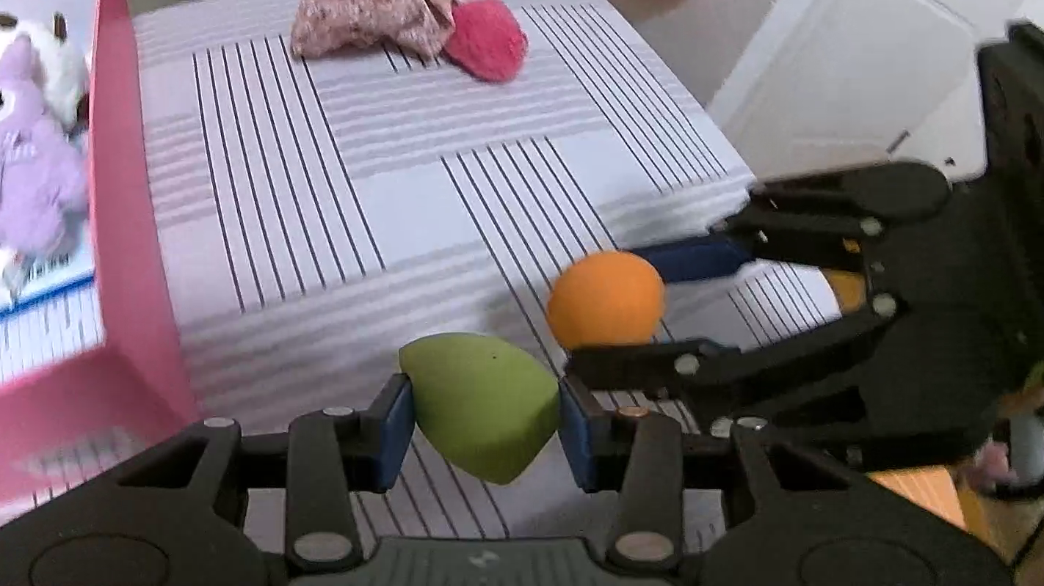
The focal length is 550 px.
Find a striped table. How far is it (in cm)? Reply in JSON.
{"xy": [343, 160], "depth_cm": 28.5}
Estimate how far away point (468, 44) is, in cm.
32.3
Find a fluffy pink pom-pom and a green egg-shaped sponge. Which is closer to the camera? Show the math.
Fluffy pink pom-pom: at (486, 39), depth ≈ 32.0 cm
Green egg-shaped sponge: at (479, 403), depth ≈ 13.5 cm
Comparison: 13.5 < 32.0
Closer: green egg-shaped sponge
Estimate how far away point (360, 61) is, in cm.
32.8
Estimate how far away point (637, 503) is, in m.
0.069
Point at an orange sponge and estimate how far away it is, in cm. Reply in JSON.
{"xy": [605, 300], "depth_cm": 17.8}
